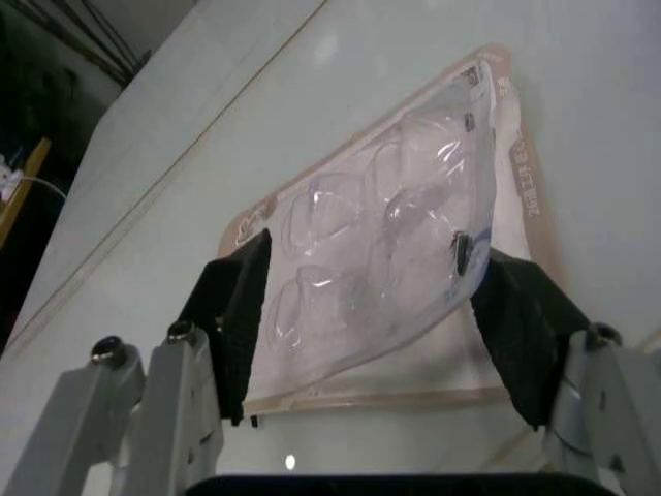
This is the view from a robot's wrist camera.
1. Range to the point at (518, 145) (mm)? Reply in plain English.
The camera is separated from the point at (518, 145) by 130 millimeters.
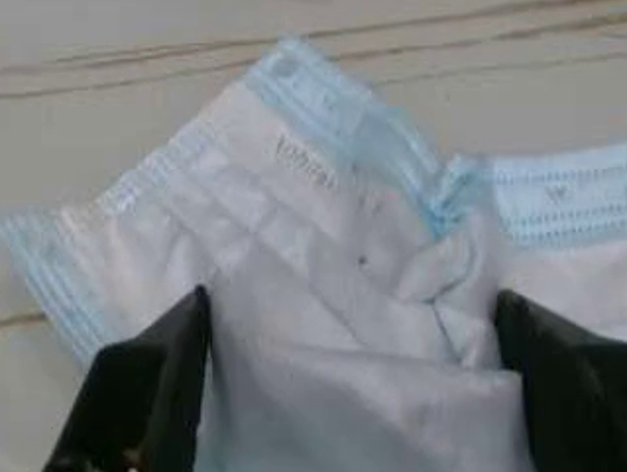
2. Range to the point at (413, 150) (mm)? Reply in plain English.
The camera is separated from the point at (413, 150) by 150 millimeters.
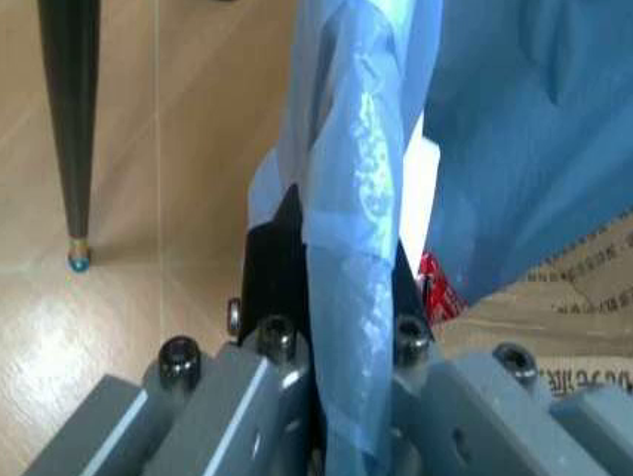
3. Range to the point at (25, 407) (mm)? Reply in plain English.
The camera is separated from the point at (25, 407) by 630 millimeters.
